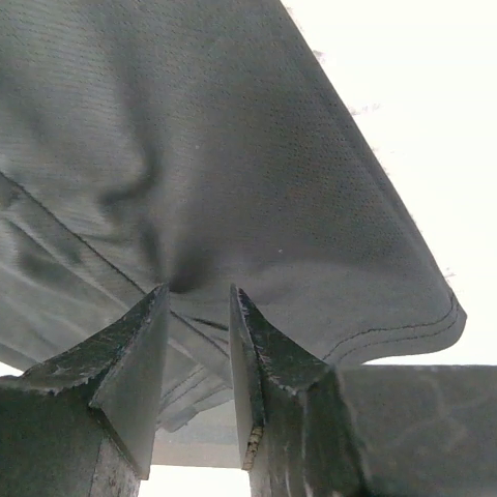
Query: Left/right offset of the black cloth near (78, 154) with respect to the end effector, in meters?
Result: Left: 0.039m.
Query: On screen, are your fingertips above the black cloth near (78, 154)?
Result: No.
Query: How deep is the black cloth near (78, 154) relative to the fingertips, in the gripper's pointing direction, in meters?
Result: Around 0.028m.
